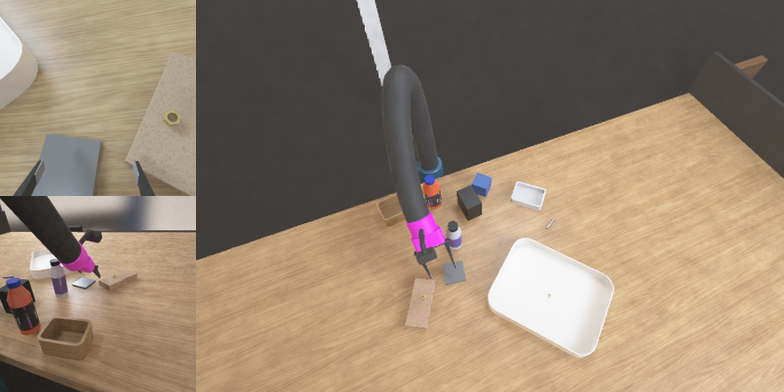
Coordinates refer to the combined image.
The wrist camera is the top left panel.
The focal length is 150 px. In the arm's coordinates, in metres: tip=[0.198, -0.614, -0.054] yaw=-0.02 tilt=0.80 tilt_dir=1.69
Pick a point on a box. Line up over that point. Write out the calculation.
Box: at (193, 133)
Where the gripper would land if lowered straight down: (95, 165)
Offset right in the picture ≈ 0.091 m
Offset up in the picture ≈ 0.026 m
Picture right, in the arm's axes = (cos(yaw), sin(yaw)) = (cos(-0.02), sin(-0.02)) = (1.000, -0.020)
Picture up, in the arm's axes = (-sin(yaw), cos(yaw)) = (0.020, 1.000)
Move = offset right * picture right + offset up * picture up = 0.091 * (1.000, -0.020) + 0.026 * (0.020, 1.000) = (0.092, 0.024) m
Target = tip + move = (0.198, -0.614) + (0.092, 0.024) = (0.290, -0.590) m
Distance to move = sqrt(0.092^2 + 0.024^2) = 0.095 m
Lined up before moving (within 0.02 m)? 0.095 >= 0.02, so no
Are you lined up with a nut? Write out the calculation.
Nut: at (174, 115)
Where the gripper would land if lowered straight down: (95, 165)
Offset right in the picture ≈ 0.077 m
Offset up in the picture ≈ 0.043 m
Picture right, in the arm's axes = (cos(yaw), sin(yaw)) = (cos(-0.02), sin(-0.02)) = (1.000, -0.020)
Picture up, in the arm's axes = (-sin(yaw), cos(yaw)) = (0.020, 1.000)
Move = offset right * picture right + offset up * picture up = 0.077 * (1.000, -0.020) + 0.043 * (0.020, 1.000) = (0.078, 0.041) m
Target = tip + move = (0.198, -0.614) + (0.078, 0.041) = (0.276, -0.573) m
Distance to move = sqrt(0.078^2 + 0.041^2) = 0.088 m
Lined up (within 0.02 m)? 0.088 >= 0.02, so no
